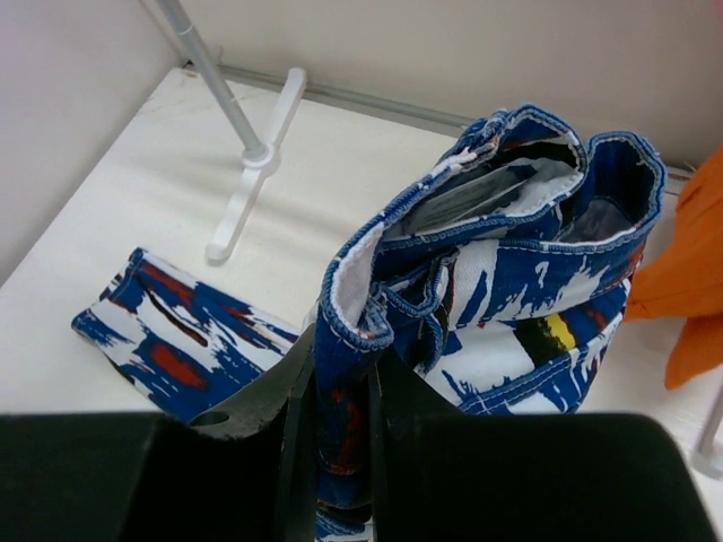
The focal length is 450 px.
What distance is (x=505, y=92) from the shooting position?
62.0cm

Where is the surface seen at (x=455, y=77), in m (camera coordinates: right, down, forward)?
(0.132, -0.283, 0.637)

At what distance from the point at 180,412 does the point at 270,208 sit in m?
0.319

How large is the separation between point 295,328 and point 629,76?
51.5 centimetres

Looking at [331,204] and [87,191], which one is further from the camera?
[87,191]

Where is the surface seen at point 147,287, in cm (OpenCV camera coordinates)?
(-32.7, 2.0, 67.2)

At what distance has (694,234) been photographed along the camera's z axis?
42.3cm

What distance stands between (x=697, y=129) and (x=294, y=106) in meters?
0.577

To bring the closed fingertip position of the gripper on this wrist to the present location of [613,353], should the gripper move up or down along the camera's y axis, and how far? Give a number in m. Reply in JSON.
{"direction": "down", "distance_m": 0.073}

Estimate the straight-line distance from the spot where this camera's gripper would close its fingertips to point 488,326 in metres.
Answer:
0.055

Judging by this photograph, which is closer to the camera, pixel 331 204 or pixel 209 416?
pixel 209 416

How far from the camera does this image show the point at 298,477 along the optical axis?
7.7cm

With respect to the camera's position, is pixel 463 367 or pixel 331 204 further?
pixel 331 204

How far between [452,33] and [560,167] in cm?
50.8

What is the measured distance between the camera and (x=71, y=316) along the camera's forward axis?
687 mm

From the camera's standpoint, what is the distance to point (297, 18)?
26.48 inches

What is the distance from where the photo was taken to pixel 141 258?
0.699 m

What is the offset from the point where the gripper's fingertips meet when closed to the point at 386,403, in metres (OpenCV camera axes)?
(0.009, 0.004, -0.069)

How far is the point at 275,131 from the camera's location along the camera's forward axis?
727 millimetres

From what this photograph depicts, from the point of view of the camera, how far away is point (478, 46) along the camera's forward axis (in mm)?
577

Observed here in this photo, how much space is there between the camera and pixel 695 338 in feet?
1.285

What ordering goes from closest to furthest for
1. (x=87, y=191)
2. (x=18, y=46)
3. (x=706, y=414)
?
(x=706, y=414)
(x=18, y=46)
(x=87, y=191)

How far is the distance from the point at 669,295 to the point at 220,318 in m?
0.538

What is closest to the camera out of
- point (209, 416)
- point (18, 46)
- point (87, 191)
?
point (209, 416)

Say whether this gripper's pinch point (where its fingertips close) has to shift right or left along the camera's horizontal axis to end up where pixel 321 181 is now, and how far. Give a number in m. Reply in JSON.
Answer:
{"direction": "left", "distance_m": 0.060}

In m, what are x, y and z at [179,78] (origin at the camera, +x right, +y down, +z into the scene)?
(-0.360, -0.381, 0.862)

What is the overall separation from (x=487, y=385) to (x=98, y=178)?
2.777 ft
